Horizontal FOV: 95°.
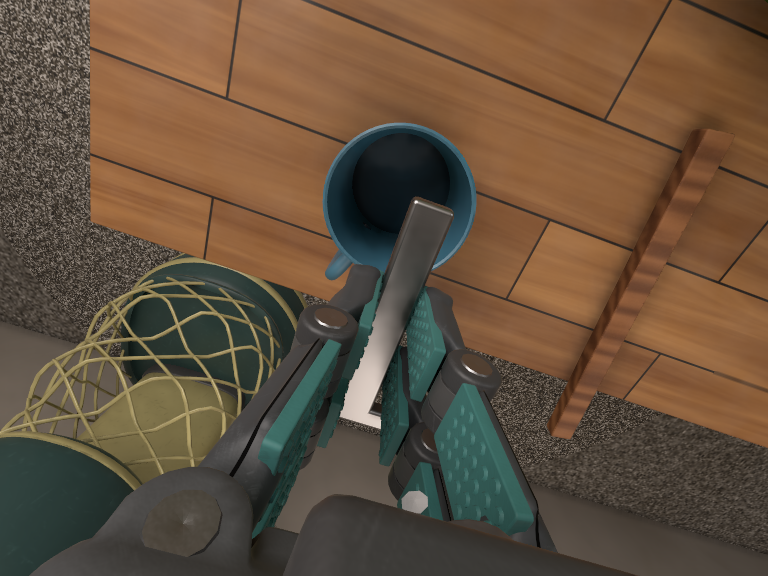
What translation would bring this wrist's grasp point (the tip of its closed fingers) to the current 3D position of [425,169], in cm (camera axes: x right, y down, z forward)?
(3.9, -13.2, 18.3)

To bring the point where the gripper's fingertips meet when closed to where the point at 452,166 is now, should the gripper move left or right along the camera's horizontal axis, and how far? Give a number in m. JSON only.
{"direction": "right", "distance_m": 0.055}

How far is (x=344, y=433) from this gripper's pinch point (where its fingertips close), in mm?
1365

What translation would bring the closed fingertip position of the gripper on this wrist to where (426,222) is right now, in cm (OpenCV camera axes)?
(1.6, -4.7, -1.1)

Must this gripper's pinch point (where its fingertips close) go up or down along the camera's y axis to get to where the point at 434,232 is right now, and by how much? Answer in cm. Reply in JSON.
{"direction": "up", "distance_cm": 4.4}

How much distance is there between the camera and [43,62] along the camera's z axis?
3.118 feet

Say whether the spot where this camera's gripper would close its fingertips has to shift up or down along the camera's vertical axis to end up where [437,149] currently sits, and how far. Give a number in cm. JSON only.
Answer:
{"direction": "up", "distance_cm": 14.7}

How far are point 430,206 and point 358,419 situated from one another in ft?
0.331

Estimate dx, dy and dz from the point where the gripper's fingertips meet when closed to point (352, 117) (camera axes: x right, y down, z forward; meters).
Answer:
(-0.027, -0.175, 0.174)

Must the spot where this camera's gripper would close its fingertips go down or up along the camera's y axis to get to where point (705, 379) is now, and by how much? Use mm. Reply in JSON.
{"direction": "down", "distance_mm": 79}

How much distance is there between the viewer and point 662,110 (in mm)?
293

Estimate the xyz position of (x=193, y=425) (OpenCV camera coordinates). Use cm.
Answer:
(-49.9, 36.0, 91.6)

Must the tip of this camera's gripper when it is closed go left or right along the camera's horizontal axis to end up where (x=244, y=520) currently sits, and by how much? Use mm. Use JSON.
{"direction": "left", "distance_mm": 16}

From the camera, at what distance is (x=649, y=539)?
4.660 feet

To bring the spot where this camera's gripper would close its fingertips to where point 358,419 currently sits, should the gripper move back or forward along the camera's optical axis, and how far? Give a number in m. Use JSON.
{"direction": "forward", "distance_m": 0.027}

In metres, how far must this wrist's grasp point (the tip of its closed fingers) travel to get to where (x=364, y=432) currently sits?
1.398

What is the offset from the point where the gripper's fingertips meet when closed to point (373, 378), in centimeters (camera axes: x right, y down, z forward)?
(-0.3, 1.5, 1.7)

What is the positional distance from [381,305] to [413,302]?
1.3 centimetres

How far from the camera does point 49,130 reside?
3.347 feet
